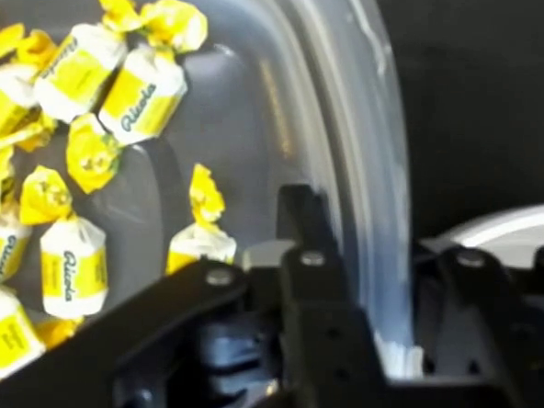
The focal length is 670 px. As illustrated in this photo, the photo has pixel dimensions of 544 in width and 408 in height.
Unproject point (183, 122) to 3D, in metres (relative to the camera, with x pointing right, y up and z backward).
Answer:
(-0.027, 0.025, -0.203)

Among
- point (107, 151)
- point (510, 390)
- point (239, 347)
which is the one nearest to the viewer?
point (510, 390)

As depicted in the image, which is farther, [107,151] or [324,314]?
[107,151]

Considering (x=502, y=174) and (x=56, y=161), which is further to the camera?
(x=502, y=174)

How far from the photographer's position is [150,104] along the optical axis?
191 mm

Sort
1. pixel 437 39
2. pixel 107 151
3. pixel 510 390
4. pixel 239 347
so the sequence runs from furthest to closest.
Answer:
1. pixel 437 39
2. pixel 107 151
3. pixel 239 347
4. pixel 510 390

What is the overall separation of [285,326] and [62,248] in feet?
0.367

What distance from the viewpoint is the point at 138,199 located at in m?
0.209

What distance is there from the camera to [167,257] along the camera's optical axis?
0.213 metres

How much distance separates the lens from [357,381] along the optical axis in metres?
0.090

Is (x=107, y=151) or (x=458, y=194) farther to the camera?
(x=458, y=194)

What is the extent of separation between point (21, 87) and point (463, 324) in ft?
0.459

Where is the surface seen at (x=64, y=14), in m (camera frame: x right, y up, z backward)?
(-0.061, 0.056, -0.192)

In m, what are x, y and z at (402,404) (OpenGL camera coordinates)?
(0.017, -0.027, -0.094)

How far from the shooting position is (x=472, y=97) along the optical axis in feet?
0.996

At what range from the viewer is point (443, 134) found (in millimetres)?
308

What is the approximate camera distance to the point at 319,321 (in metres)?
0.103

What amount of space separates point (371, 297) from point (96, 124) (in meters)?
0.098

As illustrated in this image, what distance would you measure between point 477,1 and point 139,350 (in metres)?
0.246

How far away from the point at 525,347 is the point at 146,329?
0.055 metres

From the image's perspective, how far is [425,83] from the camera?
0.992ft

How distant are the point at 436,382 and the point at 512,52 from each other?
0.757ft

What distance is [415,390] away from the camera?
9.9 cm
